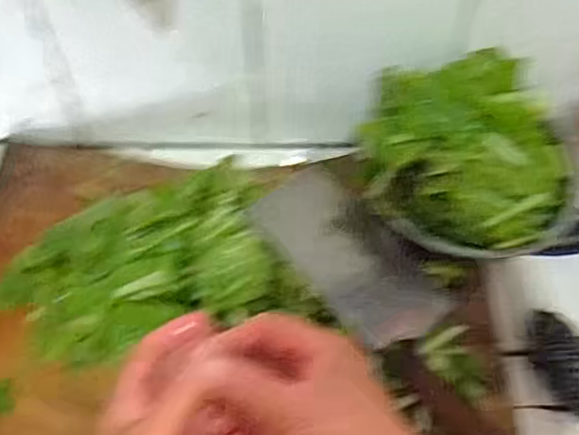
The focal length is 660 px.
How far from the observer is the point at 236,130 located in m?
0.74

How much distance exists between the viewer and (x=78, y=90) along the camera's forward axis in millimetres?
689

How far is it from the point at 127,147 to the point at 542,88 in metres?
0.47

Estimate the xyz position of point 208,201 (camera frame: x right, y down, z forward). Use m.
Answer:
(-0.079, -0.015, 0.643)

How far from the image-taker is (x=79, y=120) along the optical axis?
0.72m

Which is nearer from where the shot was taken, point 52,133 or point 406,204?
point 406,204

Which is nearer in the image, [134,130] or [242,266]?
[242,266]

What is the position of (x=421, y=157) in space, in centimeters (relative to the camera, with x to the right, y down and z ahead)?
(11.6, -5.3, 57.1)

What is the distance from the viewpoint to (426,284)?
23.61 inches

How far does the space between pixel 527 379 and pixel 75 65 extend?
1.738 ft

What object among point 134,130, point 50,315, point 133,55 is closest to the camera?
point 50,315

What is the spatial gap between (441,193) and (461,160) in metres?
0.03

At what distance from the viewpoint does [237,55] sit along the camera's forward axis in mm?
650

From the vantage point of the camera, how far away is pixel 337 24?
0.62 meters

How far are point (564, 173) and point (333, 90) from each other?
0.25 m

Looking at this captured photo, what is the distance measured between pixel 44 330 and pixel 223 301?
6.19 inches

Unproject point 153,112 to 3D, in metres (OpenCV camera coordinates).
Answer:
(-0.147, -0.114, 0.712)

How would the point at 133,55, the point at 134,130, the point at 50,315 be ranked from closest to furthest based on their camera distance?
the point at 50,315 < the point at 133,55 < the point at 134,130

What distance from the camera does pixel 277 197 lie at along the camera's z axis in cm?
62.4

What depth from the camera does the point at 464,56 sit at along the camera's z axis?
0.63 meters

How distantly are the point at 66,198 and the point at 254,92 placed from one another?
0.22 metres

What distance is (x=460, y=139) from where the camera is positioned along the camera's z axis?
0.56 meters

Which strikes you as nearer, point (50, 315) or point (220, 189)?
point (50, 315)
